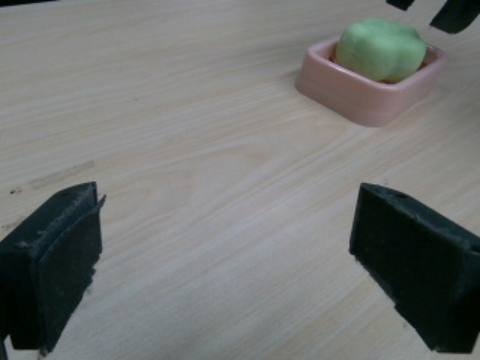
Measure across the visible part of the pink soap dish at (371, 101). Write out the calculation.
True span ≈ 12.1 cm
Edges: (299, 78), (431, 88)
Apparent span = √((431 − 299)² + (88 − 78)²) = 132 px
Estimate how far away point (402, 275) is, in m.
0.078
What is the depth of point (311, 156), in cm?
23.0
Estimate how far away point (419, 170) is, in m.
0.228
